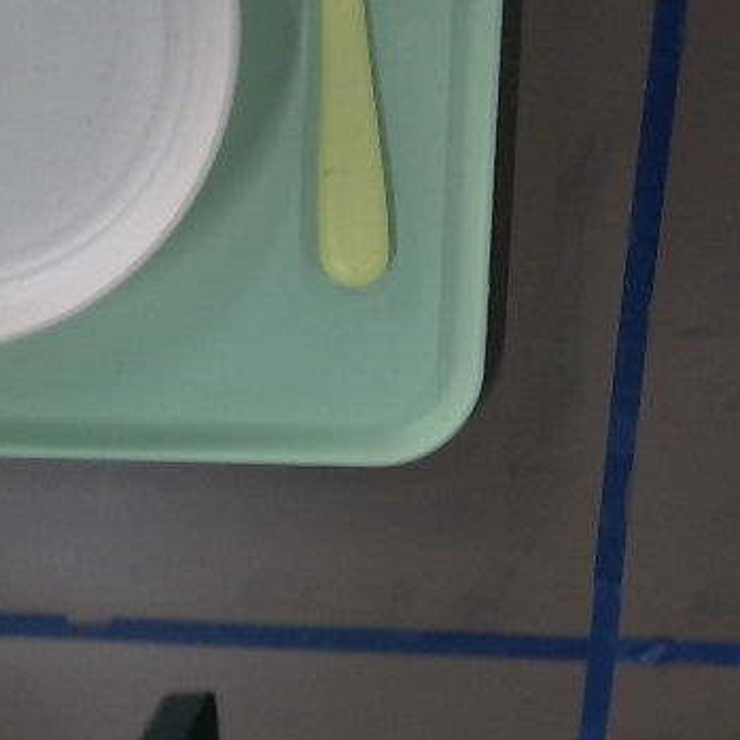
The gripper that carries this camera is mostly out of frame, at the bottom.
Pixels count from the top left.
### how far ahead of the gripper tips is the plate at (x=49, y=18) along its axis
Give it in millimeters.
149

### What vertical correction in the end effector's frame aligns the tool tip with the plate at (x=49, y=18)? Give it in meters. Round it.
0.14 up

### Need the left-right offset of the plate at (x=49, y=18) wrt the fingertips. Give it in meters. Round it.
0.13 to the left

